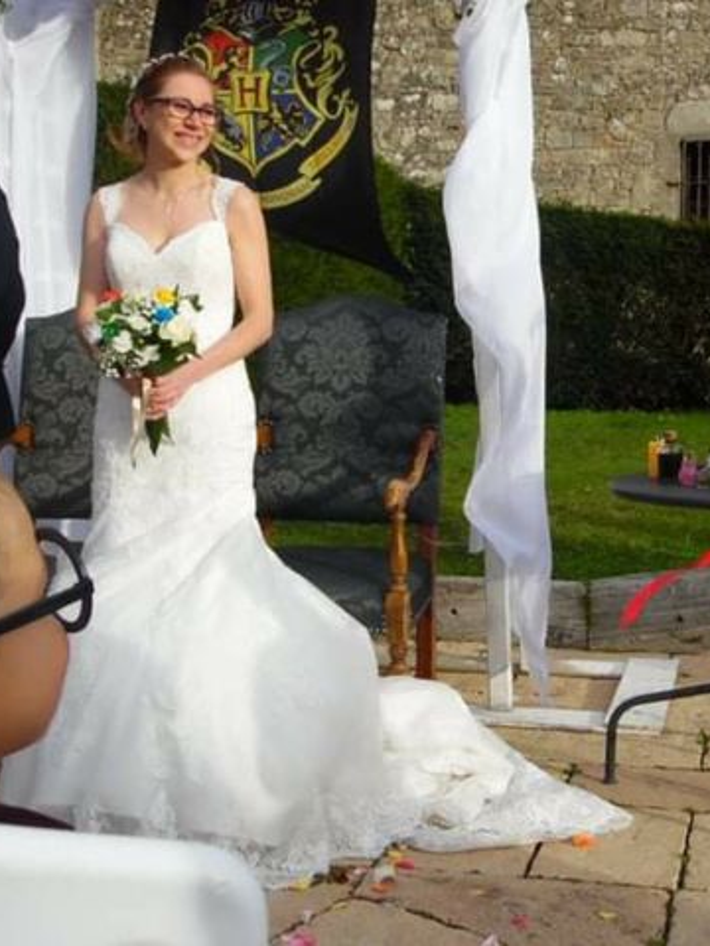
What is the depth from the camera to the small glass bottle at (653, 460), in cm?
401.2
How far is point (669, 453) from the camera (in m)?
3.97
